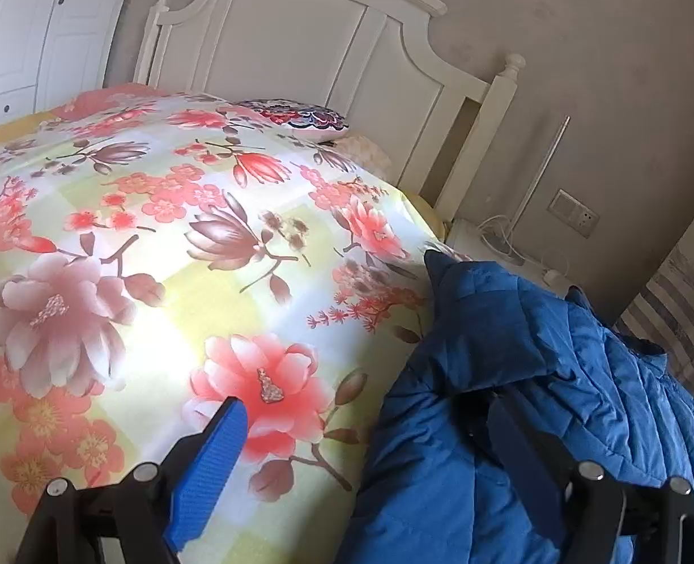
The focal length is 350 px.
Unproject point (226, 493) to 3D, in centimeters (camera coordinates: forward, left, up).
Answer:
(12.5, 5.3, -9.0)

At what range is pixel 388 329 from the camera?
0.252 m

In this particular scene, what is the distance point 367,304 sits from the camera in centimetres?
26.6

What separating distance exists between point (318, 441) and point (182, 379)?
2.91 inches

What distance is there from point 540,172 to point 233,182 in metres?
0.929

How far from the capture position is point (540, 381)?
0.541 ft

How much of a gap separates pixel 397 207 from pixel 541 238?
806mm

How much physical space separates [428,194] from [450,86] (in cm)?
34.9

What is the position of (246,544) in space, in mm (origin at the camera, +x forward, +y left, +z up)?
(109, 43, -105)

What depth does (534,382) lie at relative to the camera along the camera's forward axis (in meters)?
0.166

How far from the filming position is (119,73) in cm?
124.0

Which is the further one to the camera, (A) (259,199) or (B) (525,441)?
(A) (259,199)

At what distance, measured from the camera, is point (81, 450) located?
100mm

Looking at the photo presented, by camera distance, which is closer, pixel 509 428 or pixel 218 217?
pixel 509 428

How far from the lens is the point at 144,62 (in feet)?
3.803

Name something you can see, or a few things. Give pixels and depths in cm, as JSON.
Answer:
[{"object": "white headboard", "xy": [313, 38], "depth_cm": 94.4}, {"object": "floral quilt", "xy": [154, 253], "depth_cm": 17.4}]

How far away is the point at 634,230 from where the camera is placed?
849 millimetres

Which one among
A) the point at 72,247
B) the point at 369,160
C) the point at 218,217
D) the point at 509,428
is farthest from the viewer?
the point at 369,160
